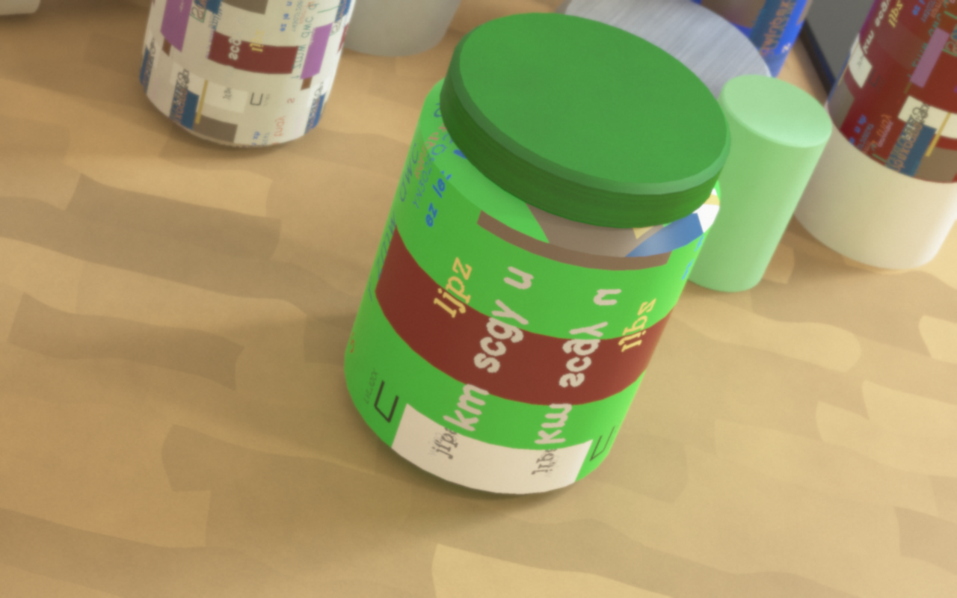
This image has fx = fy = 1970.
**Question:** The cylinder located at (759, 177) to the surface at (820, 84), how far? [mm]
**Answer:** ~167 millimeters

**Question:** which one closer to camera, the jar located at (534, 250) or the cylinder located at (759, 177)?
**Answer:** the jar

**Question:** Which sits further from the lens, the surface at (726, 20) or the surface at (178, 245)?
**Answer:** the surface at (726, 20)

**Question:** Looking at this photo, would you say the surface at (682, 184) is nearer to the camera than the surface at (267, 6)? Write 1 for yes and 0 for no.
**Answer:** 1

